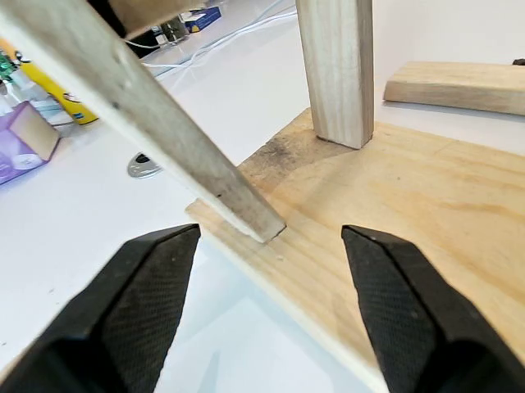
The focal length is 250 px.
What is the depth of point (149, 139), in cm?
8.5
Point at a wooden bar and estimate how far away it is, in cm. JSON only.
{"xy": [336, 26], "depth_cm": 13.6}
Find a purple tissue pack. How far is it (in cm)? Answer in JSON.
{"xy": [28, 138], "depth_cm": 33.1}
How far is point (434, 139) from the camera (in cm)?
16.5
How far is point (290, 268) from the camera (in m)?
0.128
